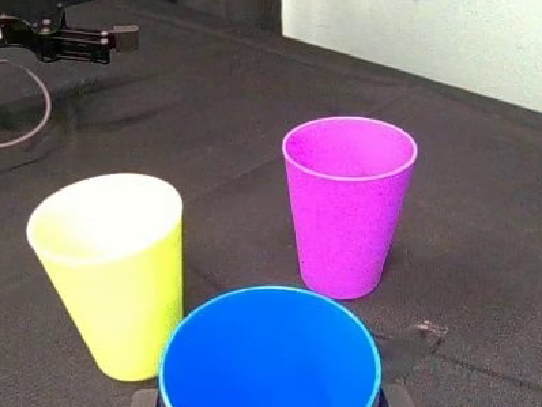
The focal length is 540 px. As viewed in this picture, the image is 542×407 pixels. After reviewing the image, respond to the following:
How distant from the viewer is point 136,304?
0.692ft

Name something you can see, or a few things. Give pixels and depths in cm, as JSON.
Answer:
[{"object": "blue cup", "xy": [270, 357], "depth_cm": 18.4}, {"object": "purple cup", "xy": [349, 203], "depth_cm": 24.3}, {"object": "yellow-green cup", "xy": [110, 272], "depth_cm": 19.5}]

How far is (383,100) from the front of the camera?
50.6 cm

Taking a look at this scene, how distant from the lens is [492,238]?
1.090ft

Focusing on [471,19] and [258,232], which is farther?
[471,19]

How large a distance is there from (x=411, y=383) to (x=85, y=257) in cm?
15.9

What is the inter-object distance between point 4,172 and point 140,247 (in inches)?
10.85

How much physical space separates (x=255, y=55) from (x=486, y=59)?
13.99 inches

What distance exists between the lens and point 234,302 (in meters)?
0.174

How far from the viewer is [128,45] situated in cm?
41.5

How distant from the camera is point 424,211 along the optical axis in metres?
0.357

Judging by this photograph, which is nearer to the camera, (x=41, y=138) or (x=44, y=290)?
(x=44, y=290)

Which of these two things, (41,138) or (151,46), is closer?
(41,138)

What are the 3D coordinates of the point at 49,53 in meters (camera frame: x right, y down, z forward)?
(-0.168, -0.113, 0.402)

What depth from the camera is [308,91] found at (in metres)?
0.528

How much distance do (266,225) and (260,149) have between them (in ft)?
0.342

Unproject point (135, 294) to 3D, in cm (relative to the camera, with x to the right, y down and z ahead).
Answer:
(-5.4, 3.6, 20.7)

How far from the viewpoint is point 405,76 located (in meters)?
0.551
